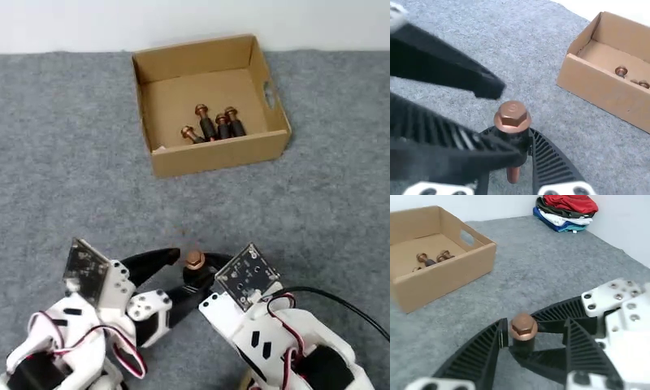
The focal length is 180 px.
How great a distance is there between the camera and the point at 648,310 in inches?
4.71

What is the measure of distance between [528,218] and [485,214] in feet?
0.564

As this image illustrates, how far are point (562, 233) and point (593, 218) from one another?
0.491 feet

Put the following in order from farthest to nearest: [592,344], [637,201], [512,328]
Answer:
1. [637,201]
2. [512,328]
3. [592,344]

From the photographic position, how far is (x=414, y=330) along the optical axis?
0.879 ft

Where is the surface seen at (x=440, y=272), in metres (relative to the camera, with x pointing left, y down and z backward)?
(0.124, -0.031, -0.288)

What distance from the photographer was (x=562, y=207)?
0.618m

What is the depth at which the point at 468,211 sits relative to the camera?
52.4 centimetres

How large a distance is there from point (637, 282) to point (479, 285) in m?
0.423

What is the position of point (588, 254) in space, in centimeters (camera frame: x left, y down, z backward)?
(-21.3, -11.8, -56.1)

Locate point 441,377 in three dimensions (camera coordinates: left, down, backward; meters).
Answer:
(0.033, 0.036, -0.078)

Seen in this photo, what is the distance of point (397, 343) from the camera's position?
0.250m

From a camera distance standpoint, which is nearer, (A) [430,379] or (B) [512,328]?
(A) [430,379]

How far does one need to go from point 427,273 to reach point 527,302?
0.599 feet

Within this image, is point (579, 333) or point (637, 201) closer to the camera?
point (579, 333)

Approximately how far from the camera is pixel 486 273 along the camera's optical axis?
387 mm

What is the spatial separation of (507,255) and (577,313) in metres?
0.335

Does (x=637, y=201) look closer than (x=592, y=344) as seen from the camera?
No

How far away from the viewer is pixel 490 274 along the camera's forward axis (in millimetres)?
393

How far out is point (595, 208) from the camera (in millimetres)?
632

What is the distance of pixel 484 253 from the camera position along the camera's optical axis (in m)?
0.343

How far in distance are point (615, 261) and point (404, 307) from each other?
0.560 metres

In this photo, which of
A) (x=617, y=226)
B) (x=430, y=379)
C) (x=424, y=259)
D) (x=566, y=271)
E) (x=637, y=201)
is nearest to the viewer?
(x=430, y=379)
